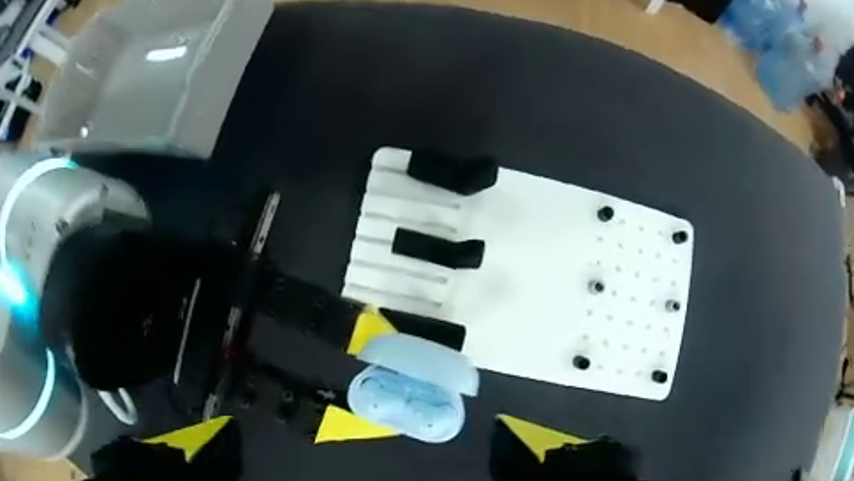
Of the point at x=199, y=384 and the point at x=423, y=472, the point at x=423, y=472 is lower.
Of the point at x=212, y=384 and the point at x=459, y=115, the point at x=212, y=384 is higher.
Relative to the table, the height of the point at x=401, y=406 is 5.8 inches.
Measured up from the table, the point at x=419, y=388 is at 5.7 inches.
